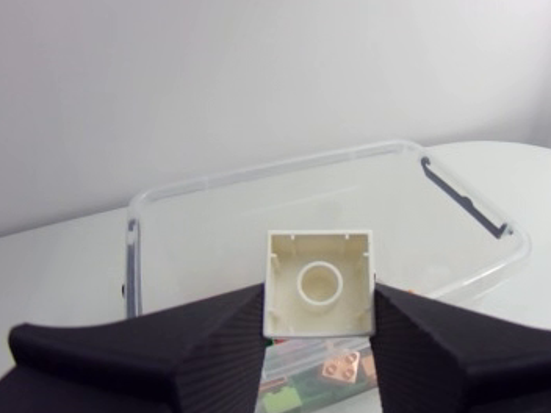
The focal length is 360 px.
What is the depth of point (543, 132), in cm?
91.0
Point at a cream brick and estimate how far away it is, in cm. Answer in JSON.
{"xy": [320, 274], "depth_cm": 10.6}
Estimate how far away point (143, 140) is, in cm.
51.6
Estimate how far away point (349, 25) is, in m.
0.54
